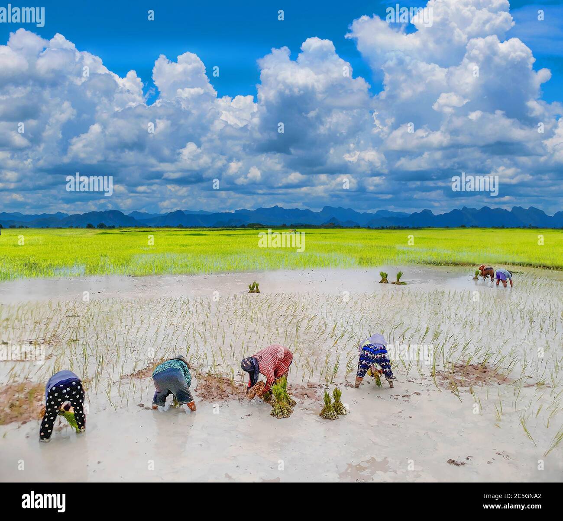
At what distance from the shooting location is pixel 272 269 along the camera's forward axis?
18422 millimetres

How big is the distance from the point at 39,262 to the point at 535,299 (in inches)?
771

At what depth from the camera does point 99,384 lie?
6.01 meters

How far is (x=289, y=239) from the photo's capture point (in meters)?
39.6

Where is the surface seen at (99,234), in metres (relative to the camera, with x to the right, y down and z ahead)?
(-20.37, -2.91, 45.62)

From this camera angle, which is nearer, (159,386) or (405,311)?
(159,386)

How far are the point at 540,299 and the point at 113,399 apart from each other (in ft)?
37.8

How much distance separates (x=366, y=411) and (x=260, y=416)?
1.36 metres

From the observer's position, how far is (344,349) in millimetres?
7660

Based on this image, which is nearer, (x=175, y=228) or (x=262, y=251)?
(x=262, y=251)

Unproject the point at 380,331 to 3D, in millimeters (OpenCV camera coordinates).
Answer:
(2092, 1517, 8664)

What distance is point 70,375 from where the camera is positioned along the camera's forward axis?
463cm

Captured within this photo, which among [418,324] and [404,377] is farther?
[418,324]

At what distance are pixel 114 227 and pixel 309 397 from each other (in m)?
78.3

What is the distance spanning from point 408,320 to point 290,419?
18.3 feet

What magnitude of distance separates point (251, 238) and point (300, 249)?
38.1ft

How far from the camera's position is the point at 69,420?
4586mm

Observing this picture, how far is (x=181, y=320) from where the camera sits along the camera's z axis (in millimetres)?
9516

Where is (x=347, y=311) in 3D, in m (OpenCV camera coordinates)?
(1.71, 1.32, 10.61)

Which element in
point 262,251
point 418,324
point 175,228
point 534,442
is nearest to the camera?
point 534,442

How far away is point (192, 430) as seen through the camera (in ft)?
15.6

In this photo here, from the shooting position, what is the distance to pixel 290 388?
19.5ft
